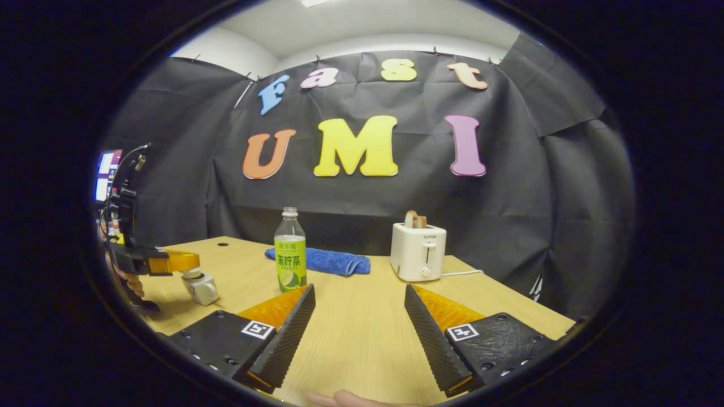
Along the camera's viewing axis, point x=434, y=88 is 26.0in out.
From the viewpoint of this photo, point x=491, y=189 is 22.3in away.
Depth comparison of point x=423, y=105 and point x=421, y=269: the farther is point x=423, y=105.
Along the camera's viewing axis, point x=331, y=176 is 29.1in out.
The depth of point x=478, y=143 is 22.6in.
